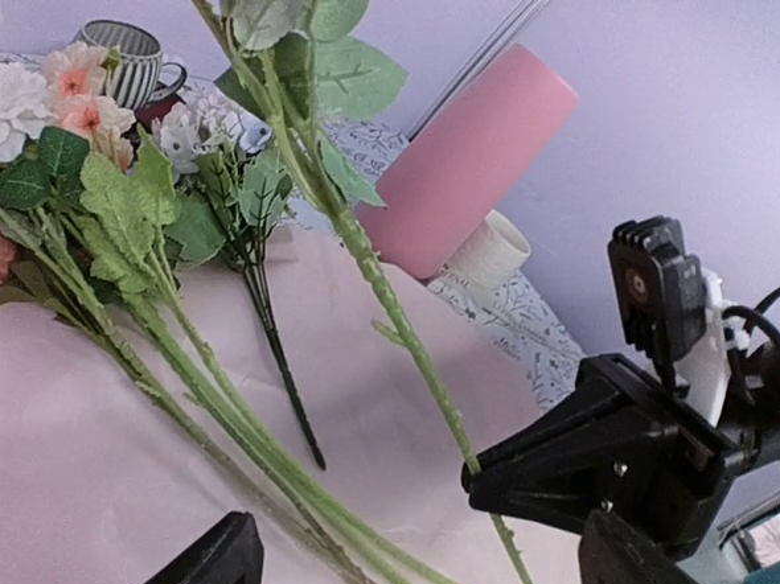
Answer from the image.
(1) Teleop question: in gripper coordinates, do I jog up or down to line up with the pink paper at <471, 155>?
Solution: To aim directly at the pink paper at <471, 155>, the end effector must shift, in its own frame, up.
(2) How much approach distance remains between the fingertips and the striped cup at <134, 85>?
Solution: 0.302 m ahead.
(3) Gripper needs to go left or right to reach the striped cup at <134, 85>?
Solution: It's left for the striped cup at <134, 85>.
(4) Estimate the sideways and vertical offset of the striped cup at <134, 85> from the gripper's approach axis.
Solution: You'd move 0.254 m to the left and 0.135 m up.
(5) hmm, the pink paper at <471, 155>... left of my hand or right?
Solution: My answer: right.
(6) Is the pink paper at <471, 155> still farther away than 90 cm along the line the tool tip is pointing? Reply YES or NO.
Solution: NO
